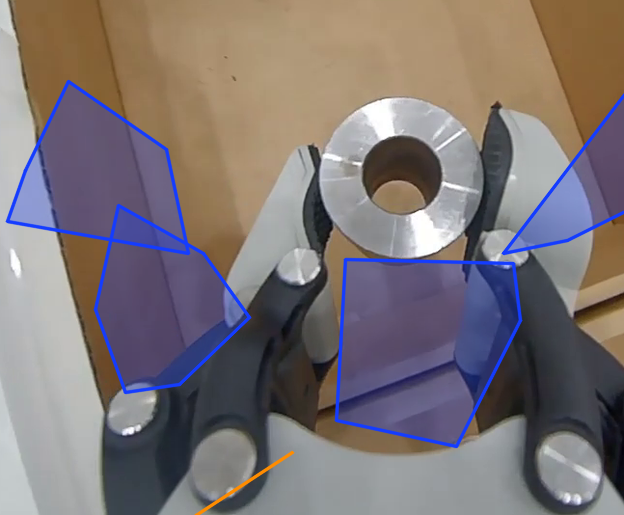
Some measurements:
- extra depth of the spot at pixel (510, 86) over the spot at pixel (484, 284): 4.3 in
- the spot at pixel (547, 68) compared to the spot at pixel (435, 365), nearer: the spot at pixel (435, 365)
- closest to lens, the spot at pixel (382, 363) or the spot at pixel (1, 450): the spot at pixel (382, 363)
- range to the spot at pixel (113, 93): 8.1 in
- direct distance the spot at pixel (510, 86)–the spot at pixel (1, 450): 10.7 in
